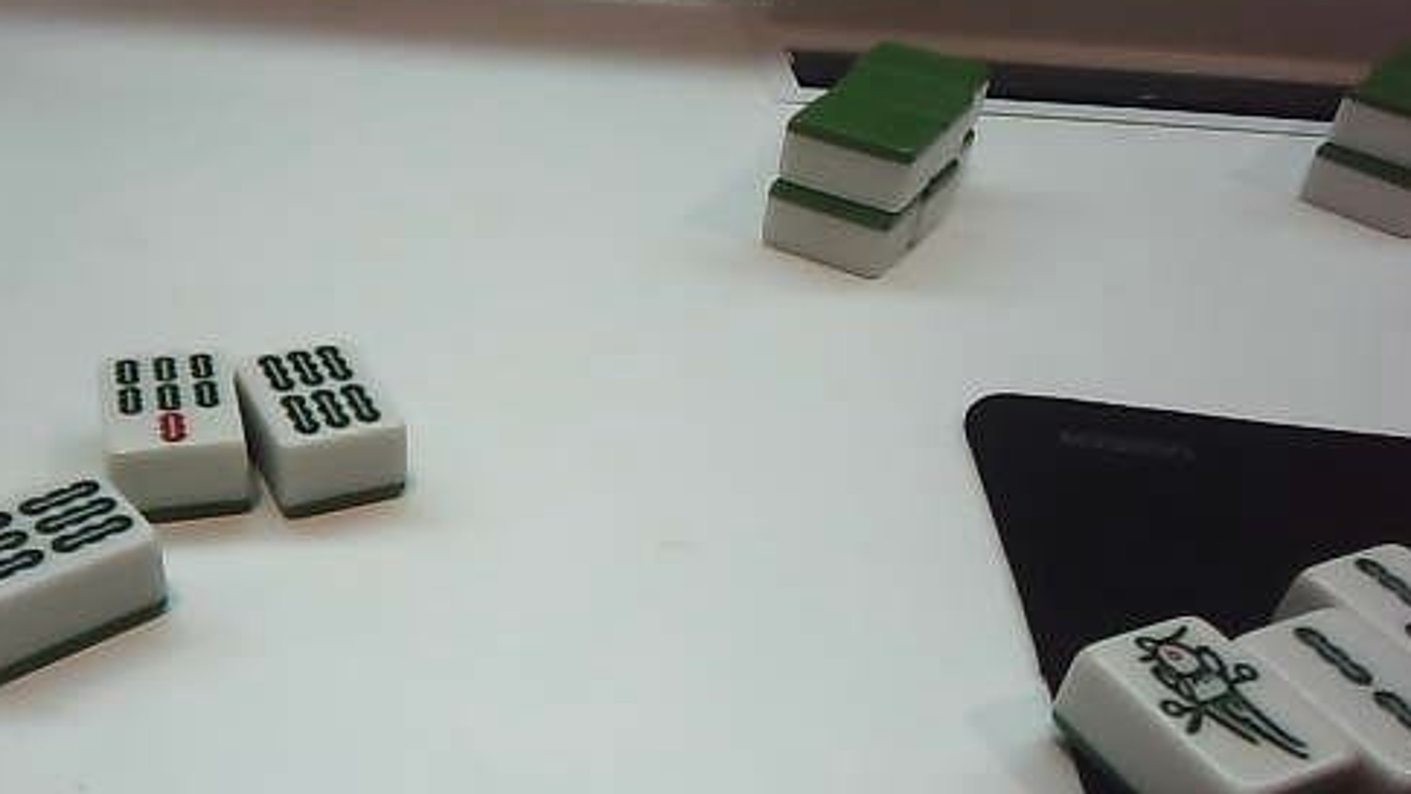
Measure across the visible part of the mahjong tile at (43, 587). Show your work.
Physical size ≈ 3.9 cm
Edges: (8, 498), (70, 652)
Size in pixels = sqrt((70 - 8)^2 + (652 - 498)^2) = 166 px
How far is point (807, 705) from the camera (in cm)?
29.2
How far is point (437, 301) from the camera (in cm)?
43.3
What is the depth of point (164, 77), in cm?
57.8
